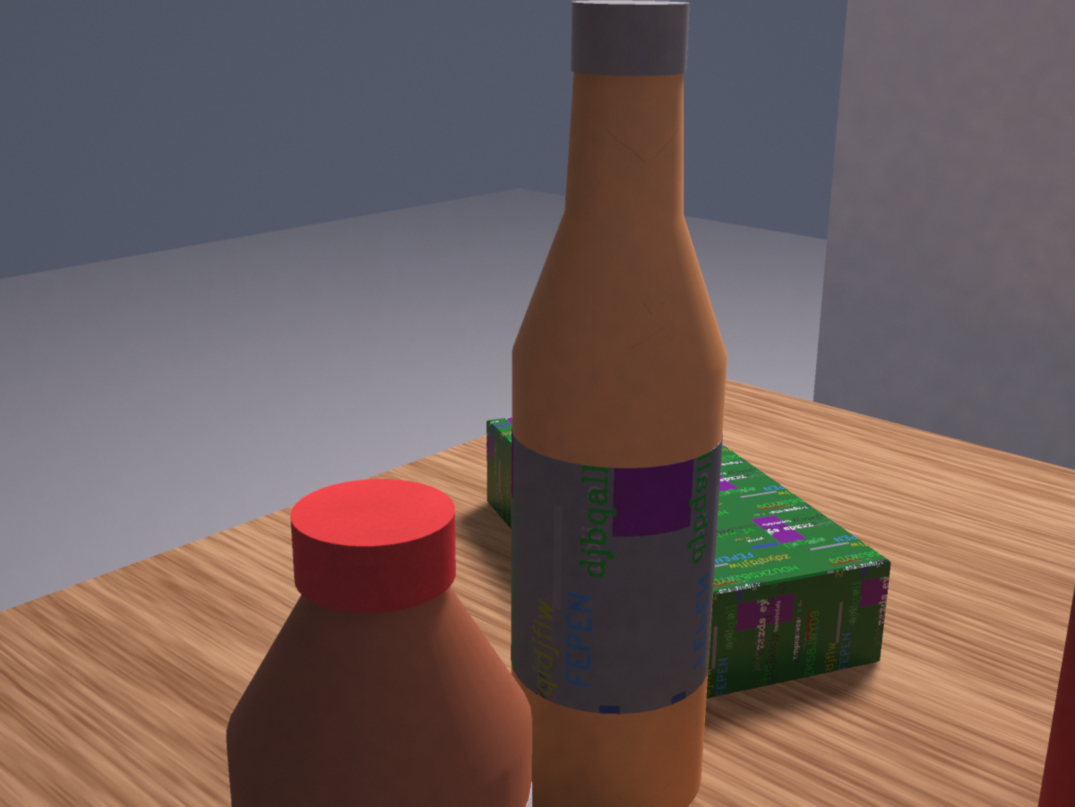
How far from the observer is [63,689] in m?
0.44

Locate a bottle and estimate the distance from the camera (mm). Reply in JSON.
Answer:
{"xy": [618, 439], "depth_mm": 330}

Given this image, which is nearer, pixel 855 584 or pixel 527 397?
pixel 527 397

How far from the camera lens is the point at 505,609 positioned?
1.631ft

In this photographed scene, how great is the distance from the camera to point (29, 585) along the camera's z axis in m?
2.38

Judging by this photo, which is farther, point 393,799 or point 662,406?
point 662,406

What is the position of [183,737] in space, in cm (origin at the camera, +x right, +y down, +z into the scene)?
(-11.6, 10.9, 41.3)

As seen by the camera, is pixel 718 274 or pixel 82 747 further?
pixel 718 274

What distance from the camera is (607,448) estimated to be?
33.1 centimetres

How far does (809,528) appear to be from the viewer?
1.549ft

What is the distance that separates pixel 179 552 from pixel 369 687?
343mm

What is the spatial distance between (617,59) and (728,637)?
8.22 inches

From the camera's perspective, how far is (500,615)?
19.38 inches

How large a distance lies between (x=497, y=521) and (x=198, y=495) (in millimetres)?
2339

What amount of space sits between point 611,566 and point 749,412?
391 millimetres

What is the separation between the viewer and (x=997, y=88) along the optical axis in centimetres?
81.7

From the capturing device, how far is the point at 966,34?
0.82 meters

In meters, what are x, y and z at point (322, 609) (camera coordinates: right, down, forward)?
(-0.039, 0.037, 0.227)
